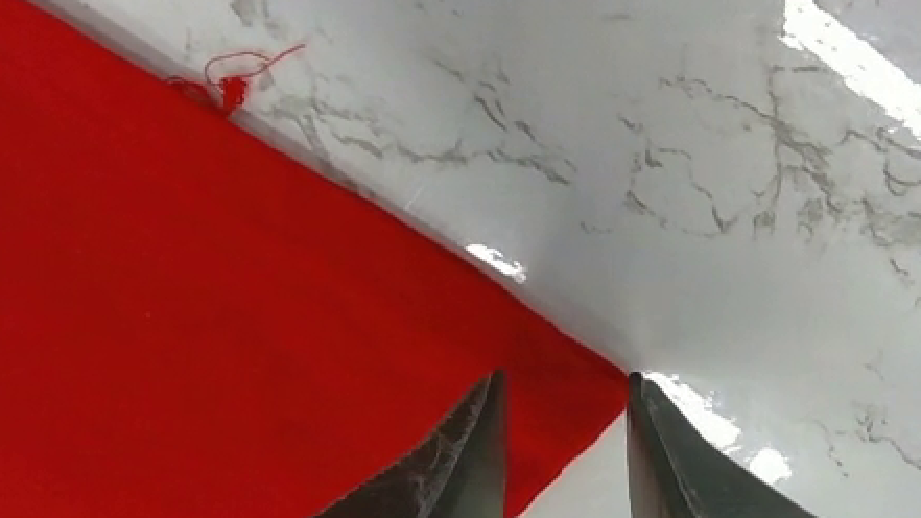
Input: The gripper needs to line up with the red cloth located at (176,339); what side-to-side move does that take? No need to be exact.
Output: left by 8 cm
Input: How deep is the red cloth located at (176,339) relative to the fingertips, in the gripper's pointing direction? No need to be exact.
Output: 2 cm
